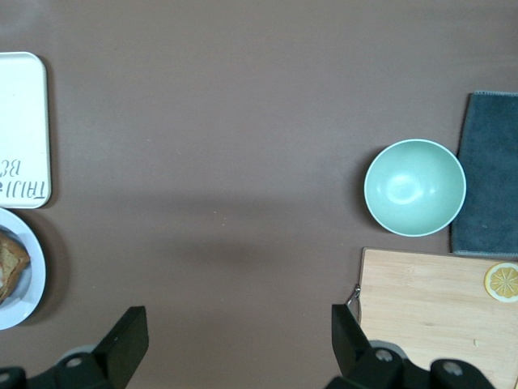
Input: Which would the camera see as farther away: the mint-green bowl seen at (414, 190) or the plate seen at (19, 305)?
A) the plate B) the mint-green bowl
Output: A)
